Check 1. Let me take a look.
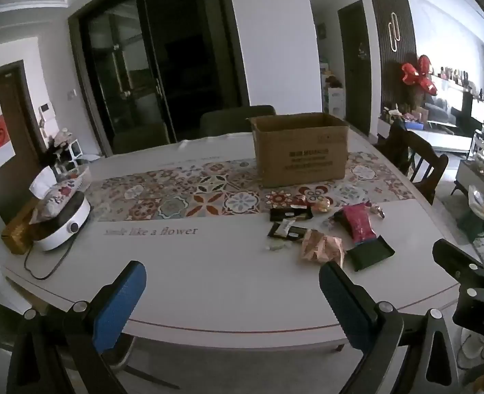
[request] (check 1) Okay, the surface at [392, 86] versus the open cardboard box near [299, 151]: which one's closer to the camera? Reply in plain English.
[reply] The open cardboard box near [299, 151] is nearer the lens.
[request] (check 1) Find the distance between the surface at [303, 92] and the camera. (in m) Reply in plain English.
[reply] That's 1.48 metres.
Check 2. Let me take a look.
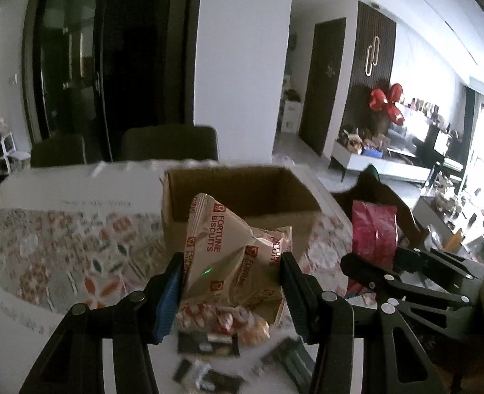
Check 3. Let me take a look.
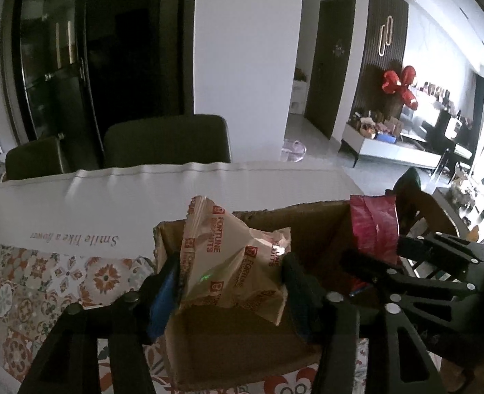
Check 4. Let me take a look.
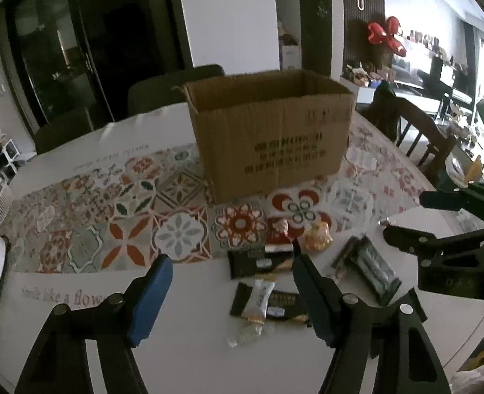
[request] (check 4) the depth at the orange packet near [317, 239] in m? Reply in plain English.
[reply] It's 0.25 metres away.
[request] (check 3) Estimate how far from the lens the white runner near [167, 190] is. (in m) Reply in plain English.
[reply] Close to 0.46 metres.
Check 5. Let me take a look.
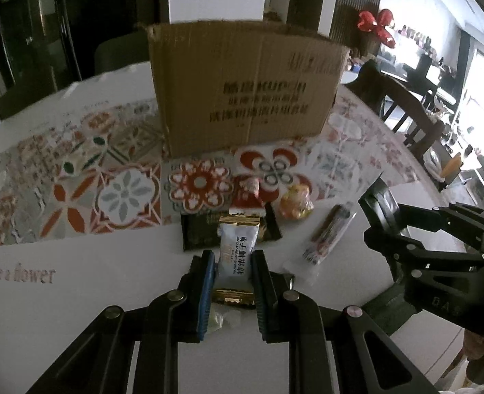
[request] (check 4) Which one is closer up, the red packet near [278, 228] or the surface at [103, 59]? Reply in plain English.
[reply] Looks like the red packet near [278, 228].
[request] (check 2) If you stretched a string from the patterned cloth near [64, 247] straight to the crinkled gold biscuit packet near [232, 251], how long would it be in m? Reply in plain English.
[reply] ~0.47 metres
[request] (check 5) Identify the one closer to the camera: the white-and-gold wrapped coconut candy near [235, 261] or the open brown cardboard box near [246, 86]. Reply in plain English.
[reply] the white-and-gold wrapped coconut candy
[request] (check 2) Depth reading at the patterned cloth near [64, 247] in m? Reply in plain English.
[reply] It's about 0.34 metres away.
